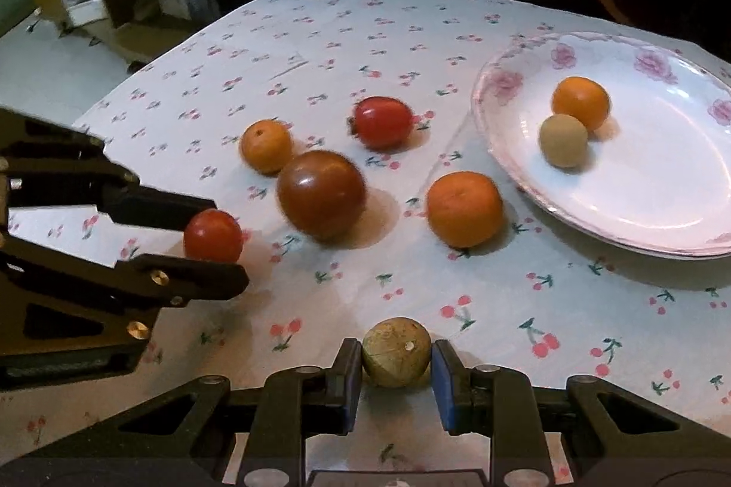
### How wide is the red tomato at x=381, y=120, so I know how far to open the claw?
Just about 3.4 cm.

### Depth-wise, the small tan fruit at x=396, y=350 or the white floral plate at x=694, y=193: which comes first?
The small tan fruit is in front.

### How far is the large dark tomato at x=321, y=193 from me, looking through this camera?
Approximately 18.9 cm.

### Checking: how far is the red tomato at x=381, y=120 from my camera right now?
22.9 cm.

